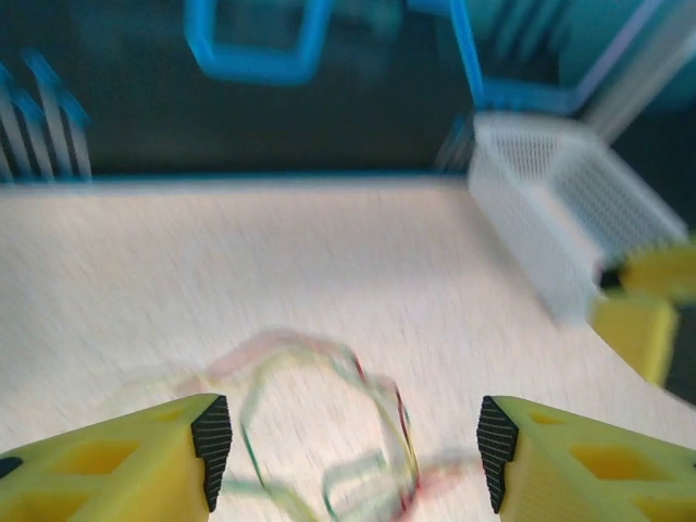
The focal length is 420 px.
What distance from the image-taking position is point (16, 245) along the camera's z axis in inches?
15.90

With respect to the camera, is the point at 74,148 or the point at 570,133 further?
the point at 570,133

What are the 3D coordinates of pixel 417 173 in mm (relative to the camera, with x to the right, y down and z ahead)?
(113, -142, 690)

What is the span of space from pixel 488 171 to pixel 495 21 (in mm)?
196

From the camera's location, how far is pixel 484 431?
0.090 metres

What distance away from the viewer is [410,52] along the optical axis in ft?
1.668

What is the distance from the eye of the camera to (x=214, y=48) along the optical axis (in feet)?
1.392

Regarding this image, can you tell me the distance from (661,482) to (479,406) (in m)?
0.420

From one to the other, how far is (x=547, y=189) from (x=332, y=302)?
1.669ft

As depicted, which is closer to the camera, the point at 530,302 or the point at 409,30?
the point at 409,30

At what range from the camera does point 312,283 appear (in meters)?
0.483

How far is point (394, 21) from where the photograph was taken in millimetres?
470

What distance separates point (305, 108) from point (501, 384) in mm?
399

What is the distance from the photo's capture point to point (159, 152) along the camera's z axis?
494 millimetres

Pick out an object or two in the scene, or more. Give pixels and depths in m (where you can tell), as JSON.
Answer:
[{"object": "cables", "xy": [303, 343]}, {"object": "tabletop", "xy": [163, 272], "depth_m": 0.434}]

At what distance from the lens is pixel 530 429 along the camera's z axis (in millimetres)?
72

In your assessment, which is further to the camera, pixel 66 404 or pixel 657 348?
pixel 66 404

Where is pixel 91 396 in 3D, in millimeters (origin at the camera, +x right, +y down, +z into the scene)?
(-209, 111, 342)
